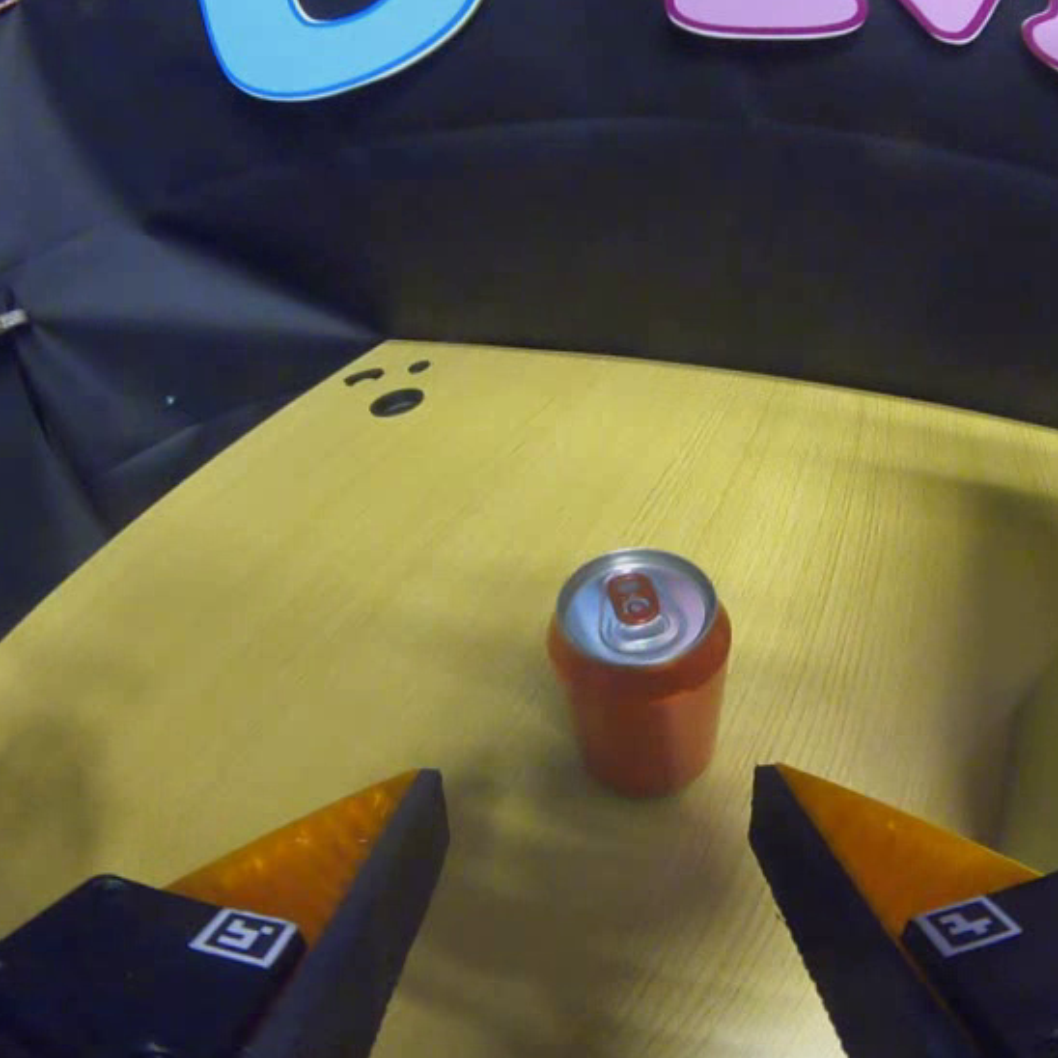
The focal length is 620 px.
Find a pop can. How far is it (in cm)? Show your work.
Pixel: (640, 672)
Edge pixels: (551, 660), (723, 686)
Span in the image = sqrt((723 - 551)**2 + (686 - 660)**2) = 174 px
Real span ~ 5.6 cm
Depth = focal length * real span / span in the image = 620 * 5.6 / 174 = 20.0 cm
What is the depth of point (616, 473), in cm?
43.9
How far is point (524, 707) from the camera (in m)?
0.295
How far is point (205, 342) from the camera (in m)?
0.668
